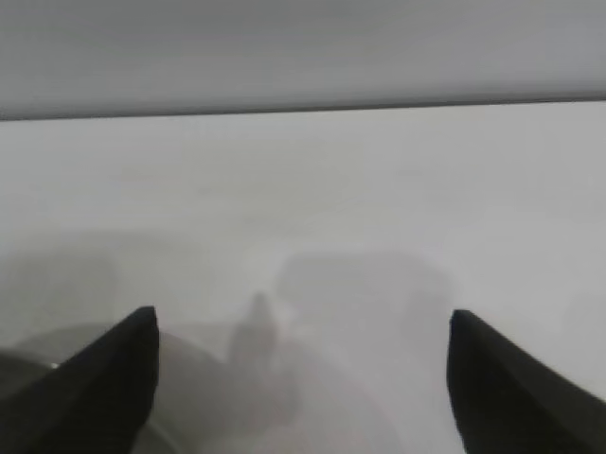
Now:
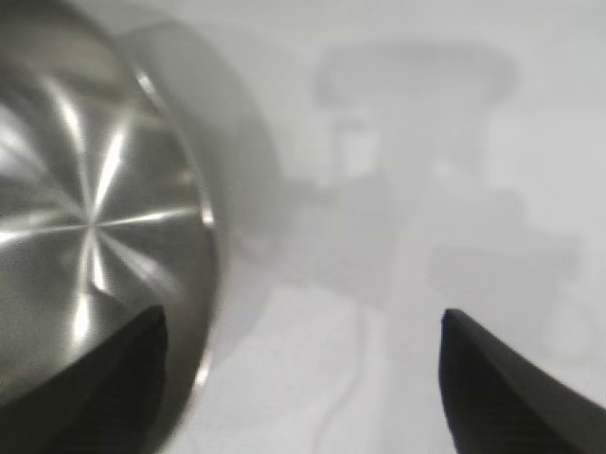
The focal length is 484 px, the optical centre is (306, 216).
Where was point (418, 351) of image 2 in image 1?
out of view
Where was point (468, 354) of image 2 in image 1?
on the gripper
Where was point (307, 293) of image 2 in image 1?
out of view
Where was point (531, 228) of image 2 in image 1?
hidden
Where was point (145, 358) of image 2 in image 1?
on the gripper
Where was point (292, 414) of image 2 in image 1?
out of view
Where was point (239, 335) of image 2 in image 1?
out of view
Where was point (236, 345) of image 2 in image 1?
out of view
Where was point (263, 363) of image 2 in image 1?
out of view
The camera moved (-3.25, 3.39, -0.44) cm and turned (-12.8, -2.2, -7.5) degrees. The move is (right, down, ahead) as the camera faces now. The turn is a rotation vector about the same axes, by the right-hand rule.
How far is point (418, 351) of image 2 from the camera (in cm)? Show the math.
Match in image 1: out of view, so can't triangulate
Depth by eye ≈ 30.0 cm
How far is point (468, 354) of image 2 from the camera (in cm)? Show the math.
Match in image 1: it moves with the camera, so can't triangulate
Depth by eye ≈ 10.3 cm
